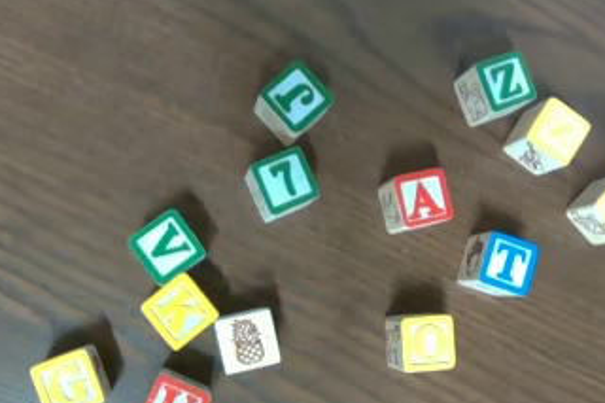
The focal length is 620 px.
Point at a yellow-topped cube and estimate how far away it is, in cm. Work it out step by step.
Position in the image: (553, 127)
Endpoints: (523, 119), (572, 156)
Apparent size = √((572 - 523)² + (156 - 119)²) = 61 px
True size ≈ 3.6 cm
Distance from the camera = focal length · true size / apparent size = 620 · 3.6 / 61 = 36.6 cm
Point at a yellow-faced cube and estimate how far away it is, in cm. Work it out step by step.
Position in the image: (178, 309)
Endpoints: (161, 288), (197, 334)
Apparent size = √((197 - 161)² + (334 - 288)²) = 58 px
True size ≈ 3.1 cm
Distance from the camera = focal length · true size / apparent size = 620 · 3.1 / 58 = 33.1 cm
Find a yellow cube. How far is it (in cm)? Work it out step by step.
Position in the image: (69, 375)
Endpoints: (38, 396), (103, 371)
Apparent size = √((103 - 38)² + (396 - 371)²) = 70 px
True size ≈ 3.4 cm
Distance from the camera = focal length · true size / apparent size = 620 · 3.4 / 70 = 30.1 cm
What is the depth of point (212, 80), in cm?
35.6
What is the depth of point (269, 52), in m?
0.361
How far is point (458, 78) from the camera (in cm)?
37.5
